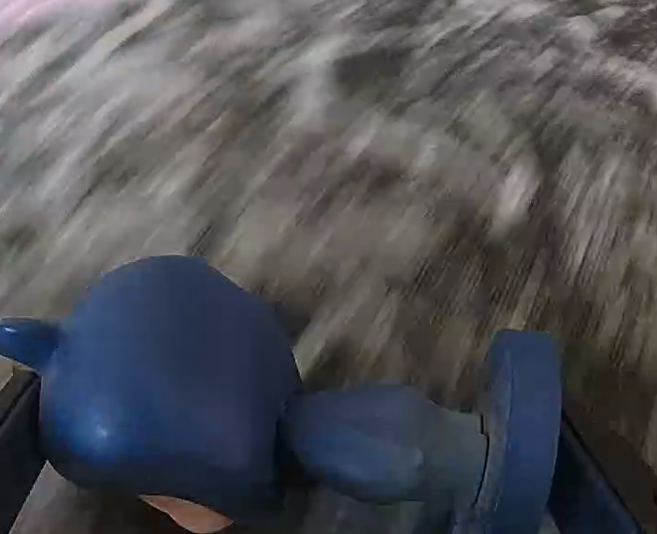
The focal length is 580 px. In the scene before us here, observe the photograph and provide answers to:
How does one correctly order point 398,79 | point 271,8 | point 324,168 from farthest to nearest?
point 271,8, point 398,79, point 324,168

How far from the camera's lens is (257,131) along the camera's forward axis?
180 millimetres

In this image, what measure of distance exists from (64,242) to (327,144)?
3.37 inches

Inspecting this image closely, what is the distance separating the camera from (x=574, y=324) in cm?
13.9

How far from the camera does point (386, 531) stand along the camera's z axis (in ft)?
0.371

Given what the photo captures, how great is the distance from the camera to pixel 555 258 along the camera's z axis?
151mm

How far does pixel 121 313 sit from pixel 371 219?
0.269 feet

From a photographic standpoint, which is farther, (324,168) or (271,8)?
(271,8)

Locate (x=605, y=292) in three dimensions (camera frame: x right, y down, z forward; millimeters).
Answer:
(76, 8, 144)

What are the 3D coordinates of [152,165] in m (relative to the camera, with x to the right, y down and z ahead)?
(-0.055, -0.031, 0.172)

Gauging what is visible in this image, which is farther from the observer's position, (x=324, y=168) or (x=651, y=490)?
(x=324, y=168)

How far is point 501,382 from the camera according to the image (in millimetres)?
94

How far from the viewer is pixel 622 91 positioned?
7.51 inches

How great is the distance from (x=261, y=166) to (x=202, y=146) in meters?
0.022

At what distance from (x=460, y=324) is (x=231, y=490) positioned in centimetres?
7.2

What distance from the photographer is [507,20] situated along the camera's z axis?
0.216m

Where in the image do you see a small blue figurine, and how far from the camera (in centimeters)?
(203, 397), 9.3 centimeters

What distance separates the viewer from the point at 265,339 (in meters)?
0.107
